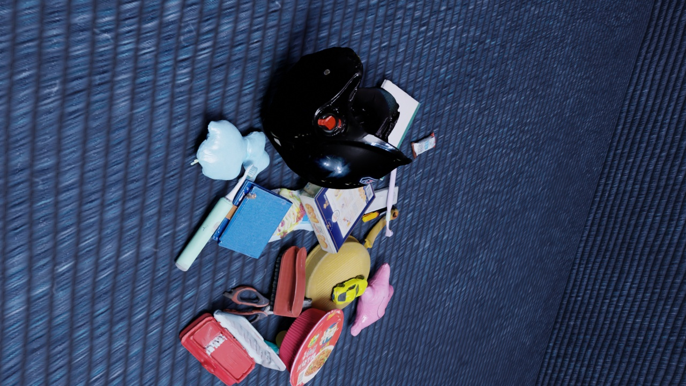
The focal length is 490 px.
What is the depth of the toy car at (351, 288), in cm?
115.7
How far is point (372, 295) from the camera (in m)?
1.252
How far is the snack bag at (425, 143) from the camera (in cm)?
129.1
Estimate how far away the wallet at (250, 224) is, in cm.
92.0
